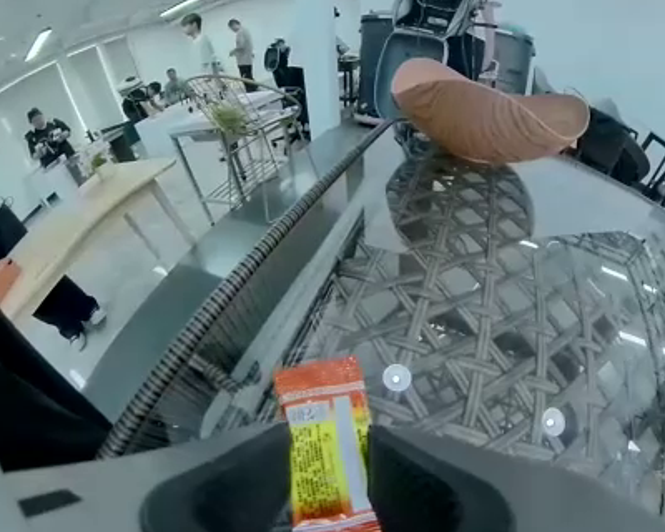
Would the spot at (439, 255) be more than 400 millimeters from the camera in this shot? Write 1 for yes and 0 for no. 0
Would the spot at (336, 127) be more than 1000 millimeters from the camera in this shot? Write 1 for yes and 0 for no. 1
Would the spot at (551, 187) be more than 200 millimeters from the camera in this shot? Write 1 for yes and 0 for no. 1
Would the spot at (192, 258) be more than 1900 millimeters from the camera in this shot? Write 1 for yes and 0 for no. 0
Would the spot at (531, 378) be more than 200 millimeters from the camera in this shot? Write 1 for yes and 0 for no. 0
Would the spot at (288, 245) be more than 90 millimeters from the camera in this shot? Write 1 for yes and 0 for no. 1
